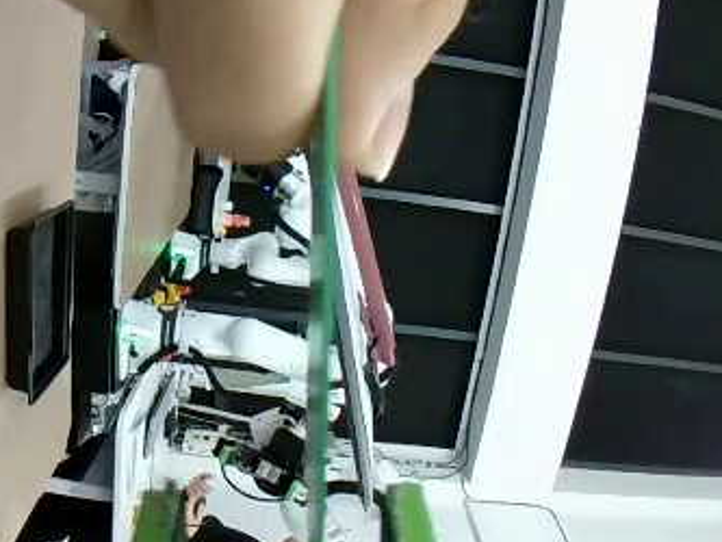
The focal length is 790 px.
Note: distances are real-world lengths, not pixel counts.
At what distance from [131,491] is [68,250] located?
1495 millimetres

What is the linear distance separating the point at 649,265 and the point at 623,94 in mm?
1244

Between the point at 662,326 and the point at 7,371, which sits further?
the point at 662,326

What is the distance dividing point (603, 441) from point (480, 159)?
2.263 metres

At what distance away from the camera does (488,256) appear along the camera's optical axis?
5057 millimetres

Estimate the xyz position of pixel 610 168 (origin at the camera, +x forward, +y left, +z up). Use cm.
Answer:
(459.1, -151.7, 63.1)

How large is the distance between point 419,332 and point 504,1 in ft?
7.220

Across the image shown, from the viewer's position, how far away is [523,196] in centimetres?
472.0

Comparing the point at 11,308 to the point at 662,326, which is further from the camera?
the point at 662,326

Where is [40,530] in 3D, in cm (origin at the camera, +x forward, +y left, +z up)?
(237.0, 106.5, -86.3)

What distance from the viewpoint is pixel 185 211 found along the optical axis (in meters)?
2.809

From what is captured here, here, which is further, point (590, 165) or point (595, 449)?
point (595, 449)

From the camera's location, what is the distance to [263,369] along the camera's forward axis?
2158 mm

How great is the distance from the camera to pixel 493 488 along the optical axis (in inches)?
204.02

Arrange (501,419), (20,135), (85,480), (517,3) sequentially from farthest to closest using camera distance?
1. (501,419)
2. (517,3)
3. (85,480)
4. (20,135)

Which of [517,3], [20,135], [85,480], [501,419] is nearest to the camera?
[20,135]

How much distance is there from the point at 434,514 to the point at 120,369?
3.441 meters

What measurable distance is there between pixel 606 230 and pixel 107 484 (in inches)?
139.86

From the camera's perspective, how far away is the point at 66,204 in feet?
2.593

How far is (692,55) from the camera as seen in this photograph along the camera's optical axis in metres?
4.692

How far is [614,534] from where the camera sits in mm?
4921

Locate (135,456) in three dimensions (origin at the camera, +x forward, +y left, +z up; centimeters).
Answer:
(213.8, 64.2, -52.9)

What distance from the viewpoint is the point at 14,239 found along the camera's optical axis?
0.684m
